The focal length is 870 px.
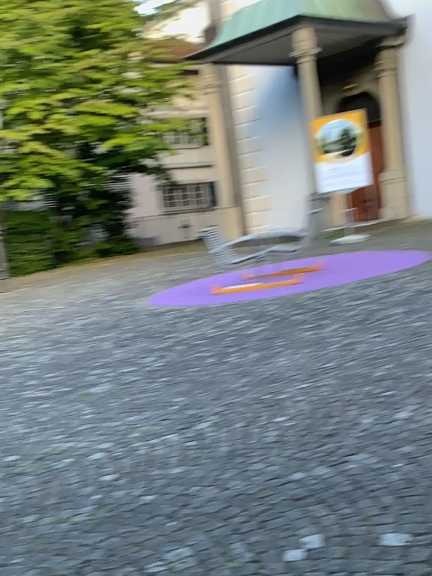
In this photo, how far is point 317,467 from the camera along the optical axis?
385 centimetres

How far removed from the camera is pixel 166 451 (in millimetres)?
4500

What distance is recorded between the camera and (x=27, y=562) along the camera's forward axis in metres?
3.41

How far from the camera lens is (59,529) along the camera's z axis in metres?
3.69

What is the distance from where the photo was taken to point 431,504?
3213mm
